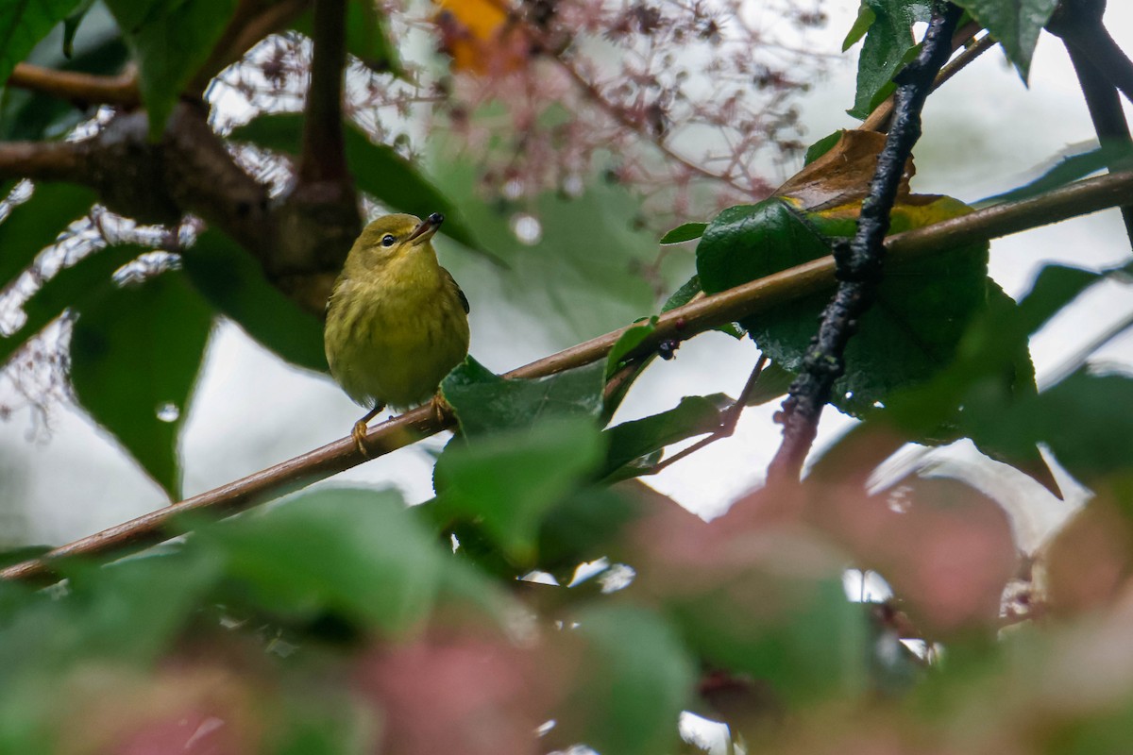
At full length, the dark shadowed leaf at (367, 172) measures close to 9.0cm.
